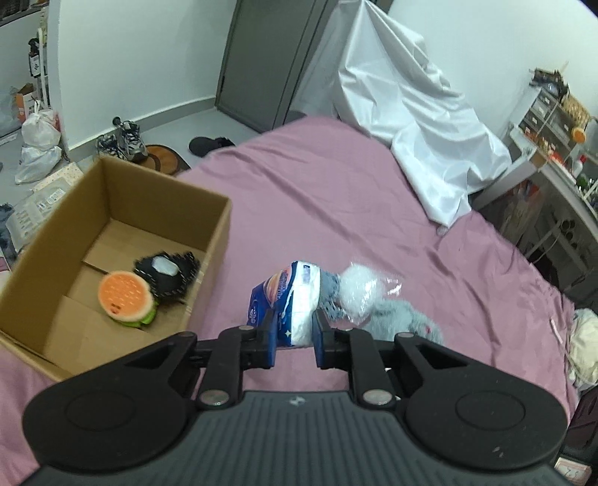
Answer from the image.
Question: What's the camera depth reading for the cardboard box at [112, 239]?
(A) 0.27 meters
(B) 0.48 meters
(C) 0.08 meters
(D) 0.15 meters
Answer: (A)

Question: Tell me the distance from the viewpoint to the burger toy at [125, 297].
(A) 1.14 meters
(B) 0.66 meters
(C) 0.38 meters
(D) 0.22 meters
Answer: (D)

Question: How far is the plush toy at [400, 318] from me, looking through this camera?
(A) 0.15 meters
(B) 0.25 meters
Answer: (B)

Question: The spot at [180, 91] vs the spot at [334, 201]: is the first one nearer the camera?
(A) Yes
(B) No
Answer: (B)

